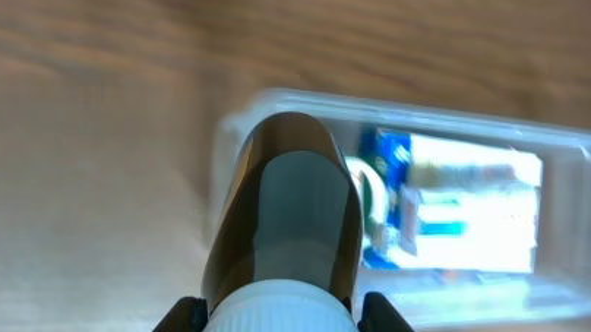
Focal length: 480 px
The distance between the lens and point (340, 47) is thirty-seven centimetres.
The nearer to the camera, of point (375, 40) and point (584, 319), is point (375, 40).
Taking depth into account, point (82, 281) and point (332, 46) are twenty-five centimetres apart.
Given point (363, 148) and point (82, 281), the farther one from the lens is point (363, 148).
